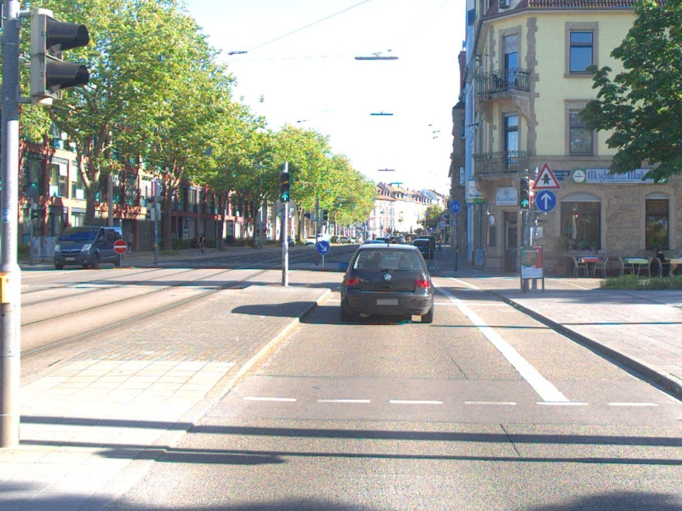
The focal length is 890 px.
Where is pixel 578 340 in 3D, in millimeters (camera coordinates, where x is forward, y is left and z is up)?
(13755, -3737, -1288)

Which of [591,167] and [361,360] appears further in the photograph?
[591,167]

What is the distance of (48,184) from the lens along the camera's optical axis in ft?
202

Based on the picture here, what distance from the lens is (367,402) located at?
8.52m

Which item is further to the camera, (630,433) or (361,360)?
(361,360)

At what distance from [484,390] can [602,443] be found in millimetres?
2360

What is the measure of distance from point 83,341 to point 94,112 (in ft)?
148

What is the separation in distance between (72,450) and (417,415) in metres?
2.90

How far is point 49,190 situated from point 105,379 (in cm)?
5536

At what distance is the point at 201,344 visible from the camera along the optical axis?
12062mm

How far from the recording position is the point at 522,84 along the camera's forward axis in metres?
39.6

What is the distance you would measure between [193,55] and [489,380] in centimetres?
4478

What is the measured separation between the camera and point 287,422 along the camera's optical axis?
7589mm

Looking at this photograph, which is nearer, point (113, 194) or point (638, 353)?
point (638, 353)

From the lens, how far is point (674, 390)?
9.09 metres

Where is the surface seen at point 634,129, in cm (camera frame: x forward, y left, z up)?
(2603, -885, 362)

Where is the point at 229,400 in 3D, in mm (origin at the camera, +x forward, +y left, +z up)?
(8486, 1037, -1294)

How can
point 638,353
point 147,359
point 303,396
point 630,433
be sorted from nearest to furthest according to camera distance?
point 630,433, point 303,396, point 147,359, point 638,353

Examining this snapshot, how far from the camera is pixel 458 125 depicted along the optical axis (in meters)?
70.5

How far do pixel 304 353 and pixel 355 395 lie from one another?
10.2ft

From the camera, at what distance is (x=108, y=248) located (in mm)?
40484

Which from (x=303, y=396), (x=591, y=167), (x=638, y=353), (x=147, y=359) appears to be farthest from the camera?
(x=591, y=167)

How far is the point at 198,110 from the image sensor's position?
57.1 meters
